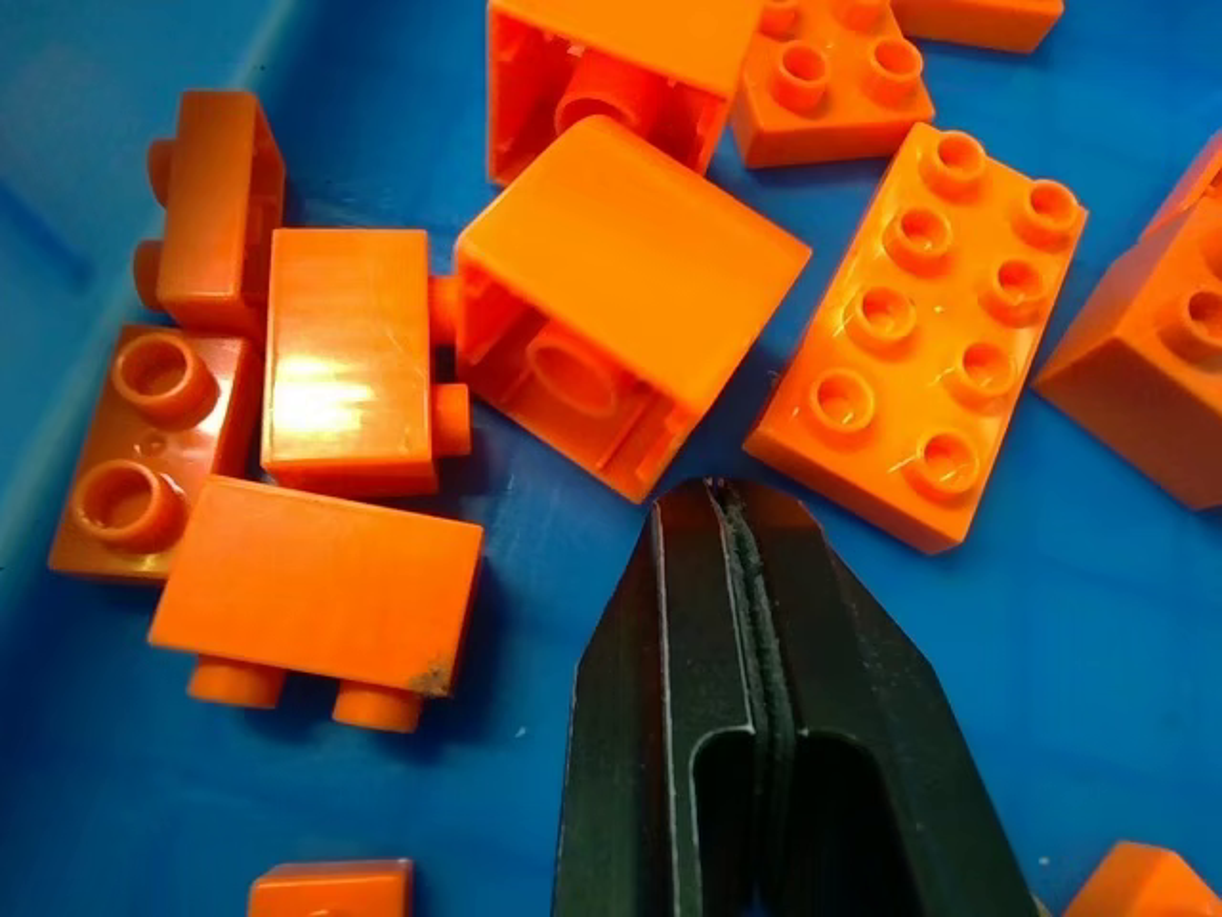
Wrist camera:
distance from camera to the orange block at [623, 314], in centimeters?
About 8.2 centimeters from the camera.

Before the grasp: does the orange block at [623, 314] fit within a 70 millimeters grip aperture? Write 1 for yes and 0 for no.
1

